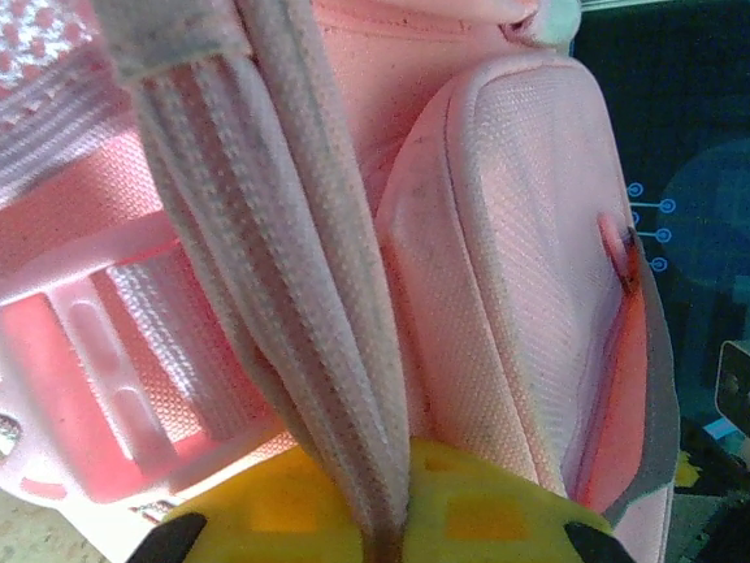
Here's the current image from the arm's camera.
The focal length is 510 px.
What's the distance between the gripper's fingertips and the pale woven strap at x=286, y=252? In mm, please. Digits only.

53

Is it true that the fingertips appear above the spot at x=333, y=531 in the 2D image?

yes

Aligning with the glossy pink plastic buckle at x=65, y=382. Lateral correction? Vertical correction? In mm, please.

51 to the left, then 21 up

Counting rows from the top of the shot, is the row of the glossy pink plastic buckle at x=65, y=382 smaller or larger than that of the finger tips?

smaller

